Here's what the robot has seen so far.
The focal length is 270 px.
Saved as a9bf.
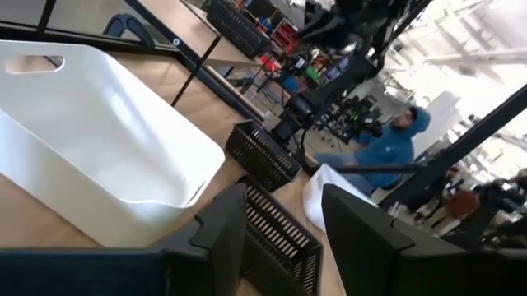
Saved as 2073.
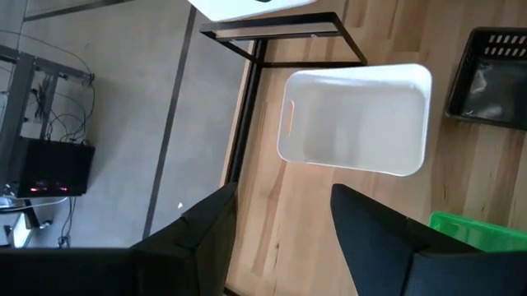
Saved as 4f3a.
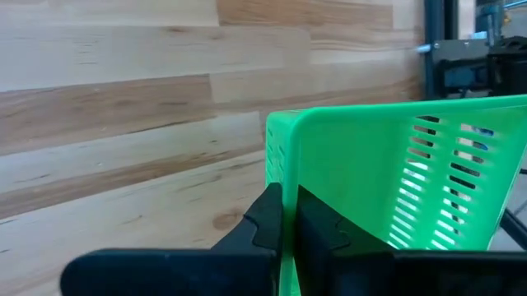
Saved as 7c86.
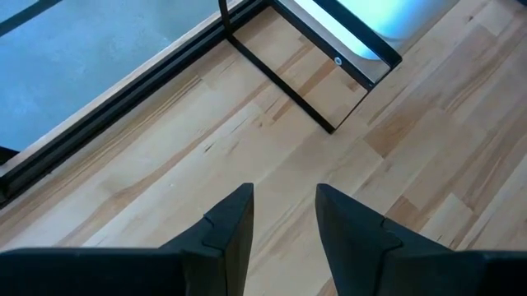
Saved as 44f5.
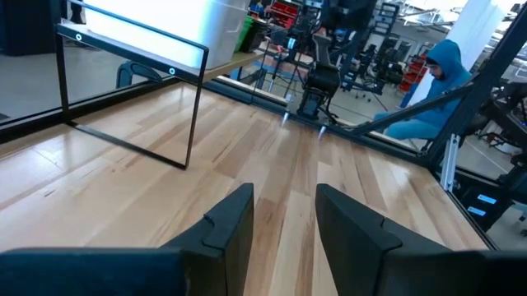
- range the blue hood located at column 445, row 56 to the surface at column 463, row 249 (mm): 1589
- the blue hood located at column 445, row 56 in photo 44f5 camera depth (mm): 1615
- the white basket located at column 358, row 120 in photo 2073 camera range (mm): 428
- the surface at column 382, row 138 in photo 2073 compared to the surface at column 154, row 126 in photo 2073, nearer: surface at column 382, row 138 in photo 2073
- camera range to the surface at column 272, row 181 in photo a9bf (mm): 513
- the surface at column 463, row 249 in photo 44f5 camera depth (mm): 441
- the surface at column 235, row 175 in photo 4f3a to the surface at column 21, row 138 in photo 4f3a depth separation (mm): 96
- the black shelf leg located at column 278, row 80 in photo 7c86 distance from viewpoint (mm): 370
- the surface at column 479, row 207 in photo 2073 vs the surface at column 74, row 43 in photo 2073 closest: surface at column 479, row 207 in photo 2073
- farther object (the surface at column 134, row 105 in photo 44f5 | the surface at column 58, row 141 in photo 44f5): surface at column 134, row 105 in photo 44f5
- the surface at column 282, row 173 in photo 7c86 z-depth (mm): 335
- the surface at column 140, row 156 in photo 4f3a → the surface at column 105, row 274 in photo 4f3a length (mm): 221
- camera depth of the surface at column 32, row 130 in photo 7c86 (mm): 1227
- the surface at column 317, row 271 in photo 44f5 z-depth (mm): 306
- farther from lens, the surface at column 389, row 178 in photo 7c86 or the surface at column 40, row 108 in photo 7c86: surface at column 40, row 108 in photo 7c86
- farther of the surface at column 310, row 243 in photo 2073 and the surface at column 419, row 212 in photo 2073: surface at column 310, row 243 in photo 2073
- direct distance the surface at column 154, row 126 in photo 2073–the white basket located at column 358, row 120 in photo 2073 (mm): 2002
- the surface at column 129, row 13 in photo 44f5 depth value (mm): 314
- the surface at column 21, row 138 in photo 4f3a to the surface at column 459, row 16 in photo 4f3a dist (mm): 637
